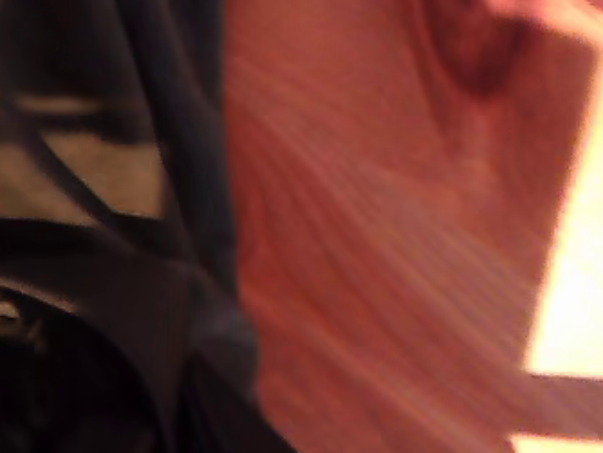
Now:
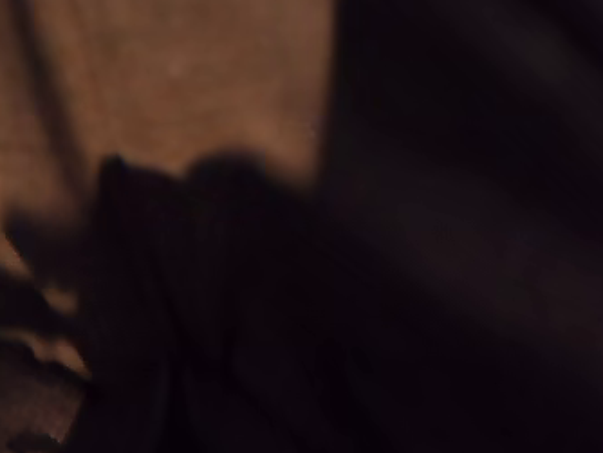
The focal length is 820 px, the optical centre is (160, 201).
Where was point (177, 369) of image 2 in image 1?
on the gripper
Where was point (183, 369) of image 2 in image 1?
on the gripper
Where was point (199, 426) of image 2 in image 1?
on the gripper
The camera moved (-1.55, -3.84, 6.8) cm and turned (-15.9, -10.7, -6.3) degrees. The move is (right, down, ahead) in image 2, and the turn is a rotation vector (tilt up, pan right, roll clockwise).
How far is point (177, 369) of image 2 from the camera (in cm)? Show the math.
In image 1: it moves with the camera, so can't triangulate
Depth by eye ≈ 12.2 cm
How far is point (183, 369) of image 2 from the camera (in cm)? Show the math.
In image 1: it moves with the camera, so can't triangulate
Depth by eye ≈ 12.2 cm
